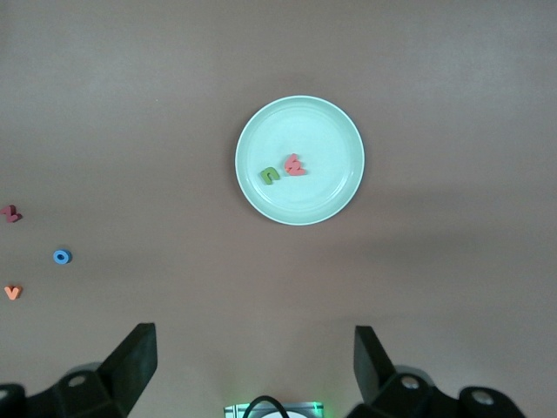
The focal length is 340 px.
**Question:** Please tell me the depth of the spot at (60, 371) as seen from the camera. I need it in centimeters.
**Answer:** about 62.9 cm

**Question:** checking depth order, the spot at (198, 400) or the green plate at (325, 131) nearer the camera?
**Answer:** the green plate at (325, 131)

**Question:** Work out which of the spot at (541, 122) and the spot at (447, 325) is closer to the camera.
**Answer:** the spot at (541, 122)

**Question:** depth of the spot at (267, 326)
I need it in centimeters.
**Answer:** about 61.6 cm

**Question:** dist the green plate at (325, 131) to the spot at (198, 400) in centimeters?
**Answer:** about 56.0 cm

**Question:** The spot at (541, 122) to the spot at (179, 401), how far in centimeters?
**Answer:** about 81.1 cm

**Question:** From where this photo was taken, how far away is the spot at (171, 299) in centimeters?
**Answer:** about 59.7 cm

